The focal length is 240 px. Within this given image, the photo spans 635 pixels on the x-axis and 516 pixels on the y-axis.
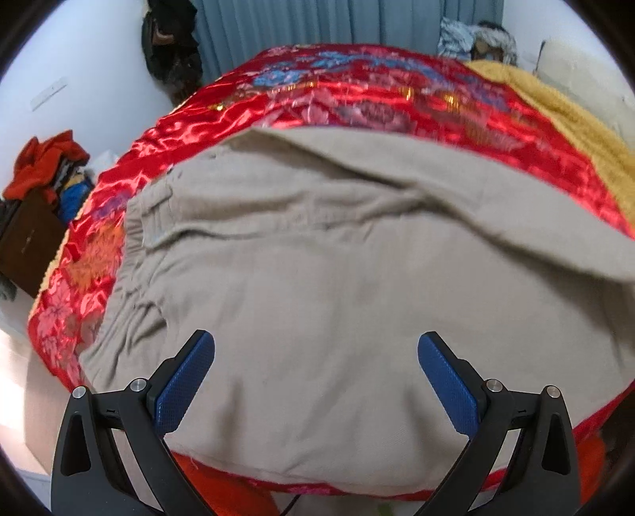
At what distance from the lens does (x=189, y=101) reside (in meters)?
0.541

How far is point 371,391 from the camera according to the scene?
0.119 m

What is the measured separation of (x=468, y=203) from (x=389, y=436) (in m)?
0.194

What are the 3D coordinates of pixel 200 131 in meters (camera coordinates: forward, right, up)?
(0.349, -0.197, 0.227)

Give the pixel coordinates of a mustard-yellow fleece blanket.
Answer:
[556, 119]

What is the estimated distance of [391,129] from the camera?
12.03 inches

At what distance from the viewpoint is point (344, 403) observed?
4.55 inches

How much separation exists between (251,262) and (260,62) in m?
1.048

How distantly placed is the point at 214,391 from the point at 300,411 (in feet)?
0.170

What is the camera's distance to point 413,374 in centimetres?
12.4

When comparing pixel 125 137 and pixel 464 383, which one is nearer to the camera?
pixel 464 383

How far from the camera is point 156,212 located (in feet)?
0.679

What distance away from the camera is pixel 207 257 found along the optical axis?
0.178m

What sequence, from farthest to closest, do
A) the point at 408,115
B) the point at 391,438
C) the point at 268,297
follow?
1. the point at 408,115
2. the point at 268,297
3. the point at 391,438

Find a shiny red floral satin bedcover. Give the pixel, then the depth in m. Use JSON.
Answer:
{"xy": [357, 91], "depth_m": 0.367}

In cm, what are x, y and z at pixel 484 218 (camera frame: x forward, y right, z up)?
(17.8, 15.5, 3.9)

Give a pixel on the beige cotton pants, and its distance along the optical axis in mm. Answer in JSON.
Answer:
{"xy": [318, 278], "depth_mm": 162}

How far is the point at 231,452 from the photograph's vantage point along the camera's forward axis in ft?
0.326

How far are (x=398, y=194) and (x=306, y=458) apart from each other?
0.693 feet

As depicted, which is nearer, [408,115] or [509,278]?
[509,278]
